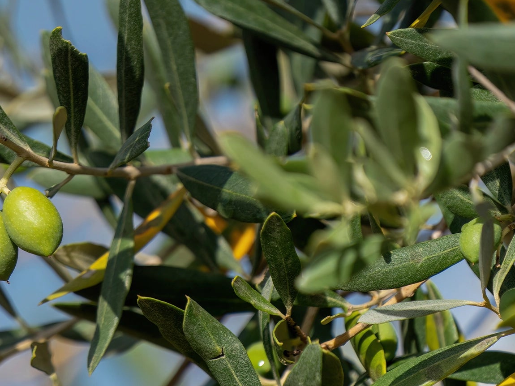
From one end to the other, the narrow green leaf near <113, 284> is roughly 6.1 cm.
The narrow green leaf near <113, 284> lies at roughly 33.1 cm from the camera.
The distance of the pair of green olives near <14, 232> from the narrow green leaf near <113, 284> is about 5.9 cm.
